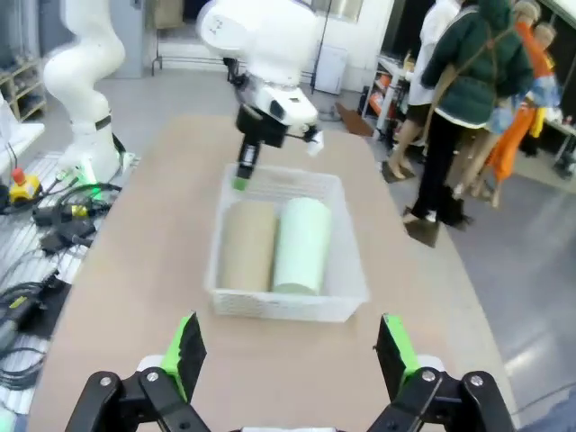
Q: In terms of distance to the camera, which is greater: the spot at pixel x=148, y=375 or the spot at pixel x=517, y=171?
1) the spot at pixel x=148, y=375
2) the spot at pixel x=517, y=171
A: 2
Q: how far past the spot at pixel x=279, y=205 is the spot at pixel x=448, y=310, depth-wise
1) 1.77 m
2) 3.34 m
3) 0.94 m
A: 3
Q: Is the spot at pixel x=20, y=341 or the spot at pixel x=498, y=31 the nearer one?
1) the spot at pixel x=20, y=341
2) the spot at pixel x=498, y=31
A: 1
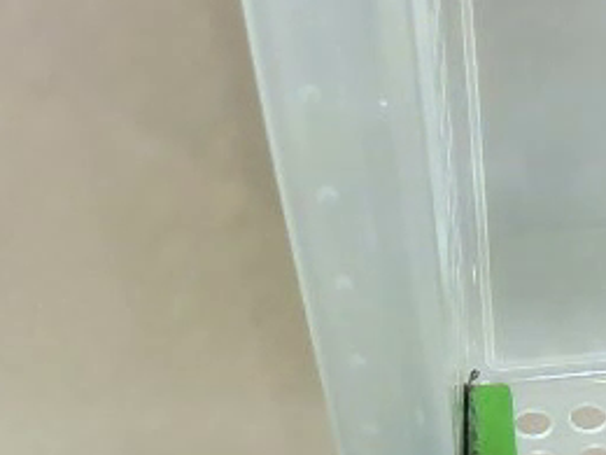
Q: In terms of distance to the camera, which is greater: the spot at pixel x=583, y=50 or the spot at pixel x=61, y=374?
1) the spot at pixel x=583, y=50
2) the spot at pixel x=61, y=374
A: 2
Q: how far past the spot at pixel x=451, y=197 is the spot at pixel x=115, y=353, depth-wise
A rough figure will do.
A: 0.04 m
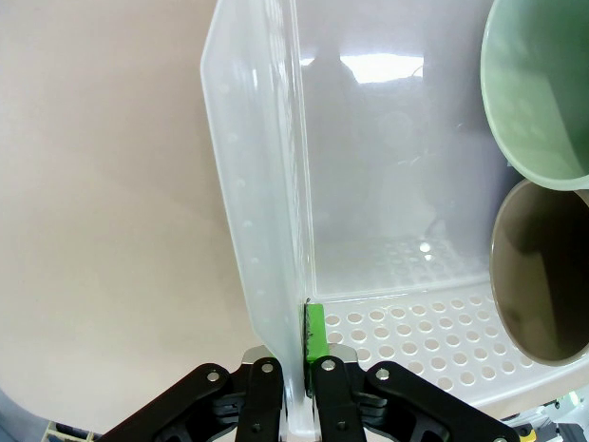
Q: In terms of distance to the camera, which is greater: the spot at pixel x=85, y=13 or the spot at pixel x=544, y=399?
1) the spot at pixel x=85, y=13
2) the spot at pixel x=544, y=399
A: 2
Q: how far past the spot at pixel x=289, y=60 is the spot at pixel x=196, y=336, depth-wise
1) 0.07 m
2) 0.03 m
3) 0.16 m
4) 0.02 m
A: 1
